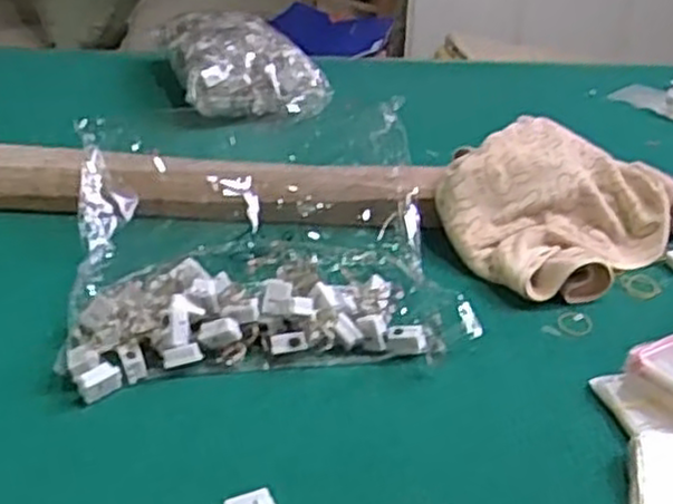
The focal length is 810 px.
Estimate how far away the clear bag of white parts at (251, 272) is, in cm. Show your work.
Endpoints: (54, 368), (477, 314)
True size ≈ 37.7 cm
Apparent size = √((477 - 54)² + (368 - 314)²) = 426 px
Distance from the camera = focal length · true size / apparent size = 810 · 37.7 / 426 = 71.7 cm
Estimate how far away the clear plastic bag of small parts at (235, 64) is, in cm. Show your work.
Endpoints: (170, 67), (320, 68)
True size ≈ 19.9 cm
Apparent size = √((320 - 170)² + (68 - 67)²) = 150 px
Distance from the camera = focal length · true size / apparent size = 810 · 19.9 / 150 = 107.5 cm
